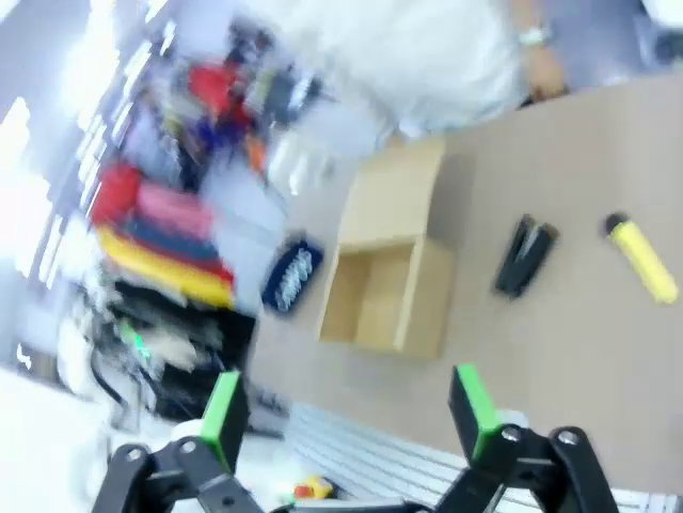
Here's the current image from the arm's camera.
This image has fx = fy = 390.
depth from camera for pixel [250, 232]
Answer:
3.964 meters.
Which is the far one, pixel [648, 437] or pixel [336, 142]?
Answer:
Pixel [336, 142].
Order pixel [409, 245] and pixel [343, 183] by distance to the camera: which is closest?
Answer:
Pixel [409, 245].
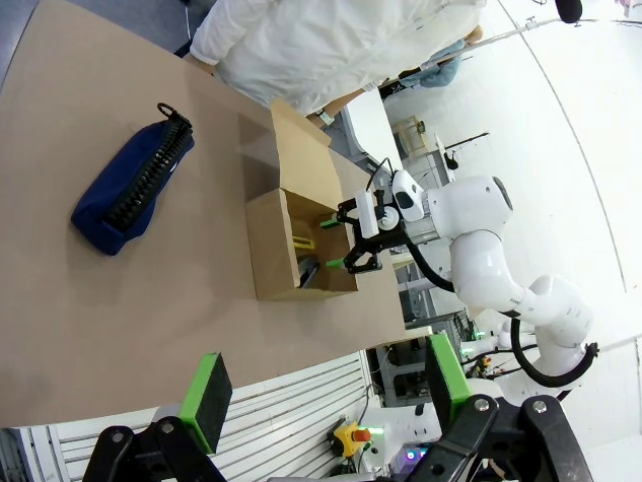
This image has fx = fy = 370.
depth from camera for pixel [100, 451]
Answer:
0.079 meters.
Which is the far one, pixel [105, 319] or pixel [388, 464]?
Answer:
Pixel [388, 464].
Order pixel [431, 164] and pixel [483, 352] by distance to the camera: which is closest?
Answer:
Pixel [483, 352].
